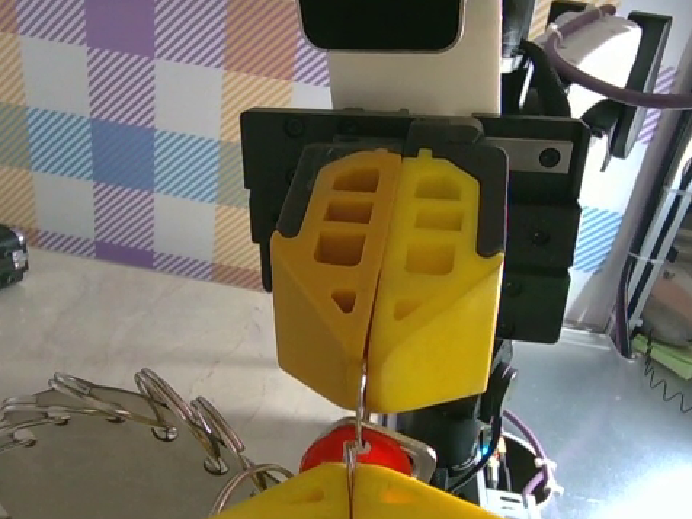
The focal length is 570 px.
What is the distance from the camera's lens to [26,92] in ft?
2.482

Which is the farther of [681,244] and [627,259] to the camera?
[681,244]

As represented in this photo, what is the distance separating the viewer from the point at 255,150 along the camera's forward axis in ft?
0.550

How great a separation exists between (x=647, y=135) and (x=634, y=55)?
0.891ft

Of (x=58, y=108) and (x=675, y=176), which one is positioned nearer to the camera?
(x=675, y=176)

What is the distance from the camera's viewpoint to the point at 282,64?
704 millimetres

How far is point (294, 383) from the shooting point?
0.576 meters

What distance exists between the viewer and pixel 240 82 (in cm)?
71.8

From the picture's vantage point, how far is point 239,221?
0.794 meters

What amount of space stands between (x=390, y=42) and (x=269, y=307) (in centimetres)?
57.4

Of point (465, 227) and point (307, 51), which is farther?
point (307, 51)

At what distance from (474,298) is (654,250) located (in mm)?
696

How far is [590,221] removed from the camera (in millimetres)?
726

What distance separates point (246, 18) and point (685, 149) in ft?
1.746

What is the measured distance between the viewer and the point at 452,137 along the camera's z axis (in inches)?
5.88

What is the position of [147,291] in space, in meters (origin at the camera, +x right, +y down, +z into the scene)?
(-0.241, 0.039, 0.692)

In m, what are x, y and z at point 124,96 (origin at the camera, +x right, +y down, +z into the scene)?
(-0.286, -0.210, 0.743)
